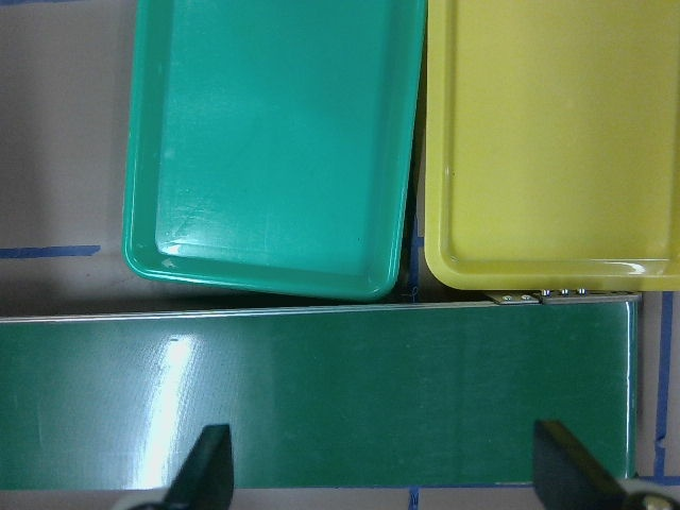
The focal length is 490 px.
Which way should I slide the crop box to centre the yellow tray at pixel x=554, y=186, left or right? Right.
Measuring sideways from the yellow tray at pixel x=554, y=186, which edge of the frame, right or left, could a ruler reach only in the longest distance? Left.
